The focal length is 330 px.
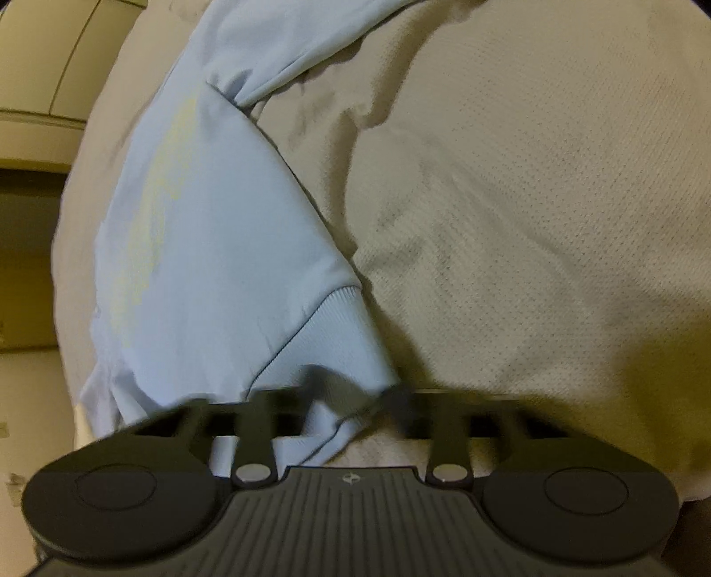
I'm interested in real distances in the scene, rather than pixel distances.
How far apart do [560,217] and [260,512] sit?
12.8 cm

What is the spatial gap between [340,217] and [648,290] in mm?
138

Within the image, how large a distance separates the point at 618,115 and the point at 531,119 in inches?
1.55

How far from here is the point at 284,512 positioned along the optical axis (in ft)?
0.155

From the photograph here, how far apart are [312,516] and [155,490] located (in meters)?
0.030

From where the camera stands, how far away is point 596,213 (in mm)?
98

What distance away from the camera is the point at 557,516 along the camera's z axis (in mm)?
41

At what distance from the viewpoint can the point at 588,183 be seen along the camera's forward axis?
0.098m

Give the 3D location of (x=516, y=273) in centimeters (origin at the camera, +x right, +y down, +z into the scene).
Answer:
(5.9, -1.1, 11.7)

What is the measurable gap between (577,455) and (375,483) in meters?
0.044

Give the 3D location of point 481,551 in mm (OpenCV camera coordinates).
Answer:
(18, 38, 37)

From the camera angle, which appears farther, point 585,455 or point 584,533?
point 585,455

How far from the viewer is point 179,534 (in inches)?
1.45

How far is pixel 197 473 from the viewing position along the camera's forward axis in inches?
2.10

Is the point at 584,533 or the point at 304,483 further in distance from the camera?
the point at 304,483

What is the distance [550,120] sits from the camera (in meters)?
0.104

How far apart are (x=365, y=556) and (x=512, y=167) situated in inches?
5.23

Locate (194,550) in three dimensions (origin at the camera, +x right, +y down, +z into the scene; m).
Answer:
(-0.025, 0.038, 0.035)

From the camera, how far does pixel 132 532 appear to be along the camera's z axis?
0.034 m

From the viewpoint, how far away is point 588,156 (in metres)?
0.097
